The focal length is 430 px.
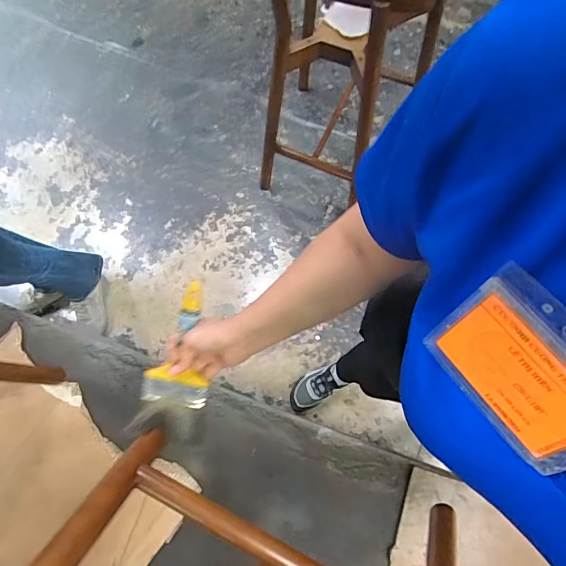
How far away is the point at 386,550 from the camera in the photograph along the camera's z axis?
2.971 ft

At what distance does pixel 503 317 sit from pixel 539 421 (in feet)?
0.197

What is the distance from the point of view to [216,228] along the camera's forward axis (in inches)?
62.47

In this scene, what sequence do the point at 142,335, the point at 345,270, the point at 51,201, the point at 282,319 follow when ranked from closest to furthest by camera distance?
1. the point at 345,270
2. the point at 282,319
3. the point at 142,335
4. the point at 51,201

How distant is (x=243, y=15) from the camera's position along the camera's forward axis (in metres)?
1.853

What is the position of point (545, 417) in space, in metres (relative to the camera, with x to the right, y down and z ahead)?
(0.142, 0.073, 0.236)

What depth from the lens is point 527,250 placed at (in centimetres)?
22.1

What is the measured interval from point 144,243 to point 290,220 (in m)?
0.540

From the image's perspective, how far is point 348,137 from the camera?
5.540 ft

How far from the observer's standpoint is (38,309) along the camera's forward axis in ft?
4.884

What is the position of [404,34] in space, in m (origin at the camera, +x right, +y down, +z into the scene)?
(0.474, -0.971, 1.696)

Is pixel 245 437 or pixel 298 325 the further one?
pixel 245 437

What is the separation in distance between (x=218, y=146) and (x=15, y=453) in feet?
3.989

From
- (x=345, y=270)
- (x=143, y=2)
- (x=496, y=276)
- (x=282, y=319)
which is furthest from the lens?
(x=143, y=2)

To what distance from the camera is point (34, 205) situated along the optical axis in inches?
64.49

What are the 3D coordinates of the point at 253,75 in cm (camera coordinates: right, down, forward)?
(-11.9, -84.0, 175.9)

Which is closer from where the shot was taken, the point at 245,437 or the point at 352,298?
the point at 352,298

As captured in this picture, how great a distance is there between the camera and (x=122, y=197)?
5.403 ft

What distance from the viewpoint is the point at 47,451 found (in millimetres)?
988

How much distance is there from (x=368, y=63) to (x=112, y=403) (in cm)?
97.5

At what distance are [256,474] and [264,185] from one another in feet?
3.256

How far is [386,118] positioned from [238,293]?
0.890 m

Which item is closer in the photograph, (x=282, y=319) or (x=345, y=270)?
(x=345, y=270)
